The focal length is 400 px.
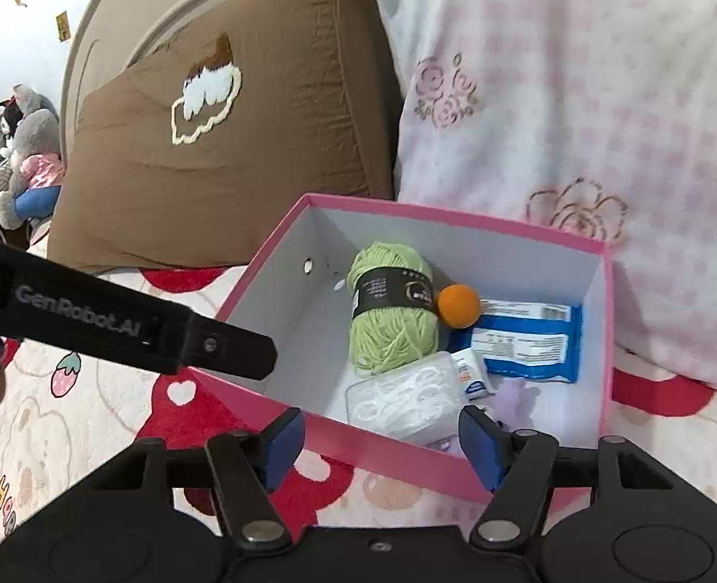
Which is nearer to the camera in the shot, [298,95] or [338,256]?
[298,95]

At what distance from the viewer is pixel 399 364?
11.28 inches

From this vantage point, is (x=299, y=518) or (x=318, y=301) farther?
(x=318, y=301)

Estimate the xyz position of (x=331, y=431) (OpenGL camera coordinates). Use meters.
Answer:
(-0.016, -0.080, -0.219)

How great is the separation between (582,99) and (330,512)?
0.355 meters

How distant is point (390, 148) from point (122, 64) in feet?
1.683

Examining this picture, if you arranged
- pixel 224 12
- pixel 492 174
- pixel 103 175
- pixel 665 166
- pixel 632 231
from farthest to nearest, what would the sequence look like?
pixel 103 175 → pixel 224 12 → pixel 492 174 → pixel 632 231 → pixel 665 166

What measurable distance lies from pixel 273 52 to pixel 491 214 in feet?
0.816

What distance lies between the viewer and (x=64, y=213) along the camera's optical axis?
0.483 metres

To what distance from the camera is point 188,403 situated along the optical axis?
33.5 centimetres

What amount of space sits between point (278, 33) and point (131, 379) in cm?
37.2

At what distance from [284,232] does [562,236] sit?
0.716ft

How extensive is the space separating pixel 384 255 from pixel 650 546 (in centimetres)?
29.1

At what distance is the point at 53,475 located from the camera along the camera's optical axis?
292 millimetres

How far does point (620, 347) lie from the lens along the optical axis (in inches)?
11.60

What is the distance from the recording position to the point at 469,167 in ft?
1.027

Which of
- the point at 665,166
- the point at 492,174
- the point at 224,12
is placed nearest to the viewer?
the point at 665,166

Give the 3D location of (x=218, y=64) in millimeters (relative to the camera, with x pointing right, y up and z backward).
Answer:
(-146, 237, -350)

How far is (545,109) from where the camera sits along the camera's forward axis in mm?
254

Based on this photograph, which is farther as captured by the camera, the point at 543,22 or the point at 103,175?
the point at 103,175

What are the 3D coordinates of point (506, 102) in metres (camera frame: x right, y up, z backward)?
(0.110, 0.147, -0.268)

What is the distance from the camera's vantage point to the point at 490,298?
33.6cm

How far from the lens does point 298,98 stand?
33.3cm
